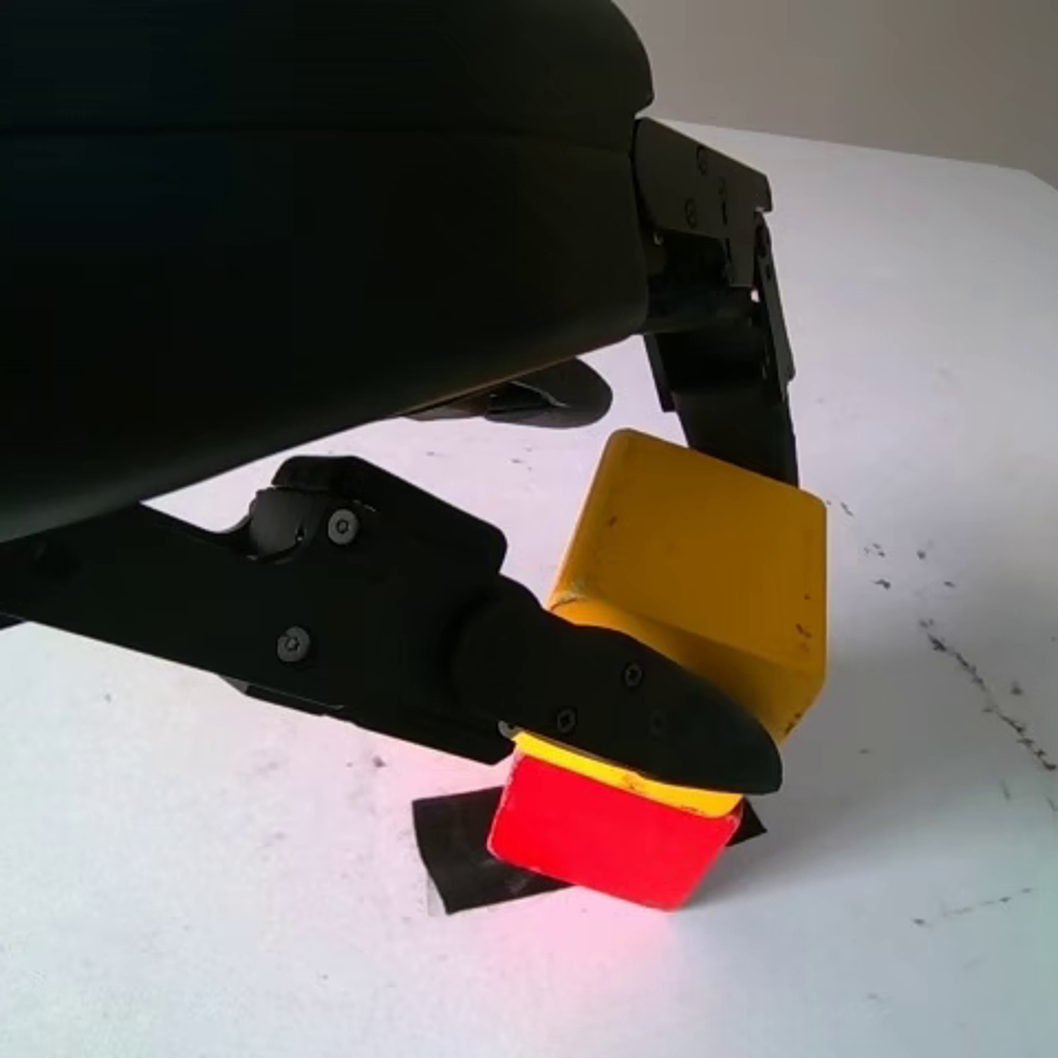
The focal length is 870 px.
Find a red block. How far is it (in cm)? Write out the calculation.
Pixel: (571, 827)
Edge pixels: (497, 811), (714, 859)
Size in pixels = sqrt((714 - 497)^2 + (859 - 811)^2) = 222 px
True size: about 4.5 cm
Depth = focal length * true size / size in pixels = 870 * 4.5 / 222 = 17.6 cm
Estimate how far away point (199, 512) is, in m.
0.238
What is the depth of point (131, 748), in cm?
18.9
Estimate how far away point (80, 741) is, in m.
0.188
